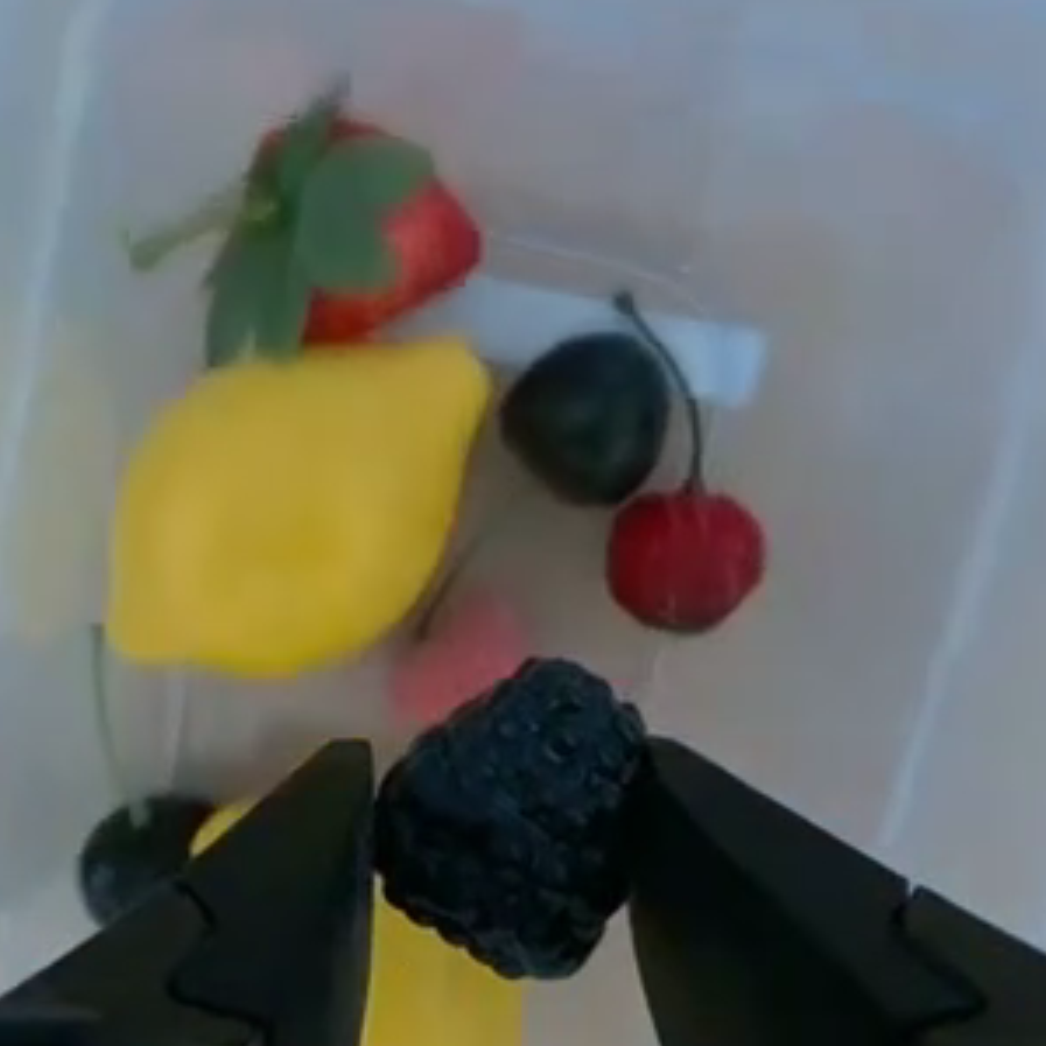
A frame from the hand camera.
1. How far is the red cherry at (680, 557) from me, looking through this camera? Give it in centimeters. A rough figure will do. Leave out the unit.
16
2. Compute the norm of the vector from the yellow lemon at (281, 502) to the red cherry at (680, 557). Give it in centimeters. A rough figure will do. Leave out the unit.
6
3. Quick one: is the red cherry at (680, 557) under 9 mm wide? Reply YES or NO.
NO
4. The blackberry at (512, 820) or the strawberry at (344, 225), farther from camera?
strawberry
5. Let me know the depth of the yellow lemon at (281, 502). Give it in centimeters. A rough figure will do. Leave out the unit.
14
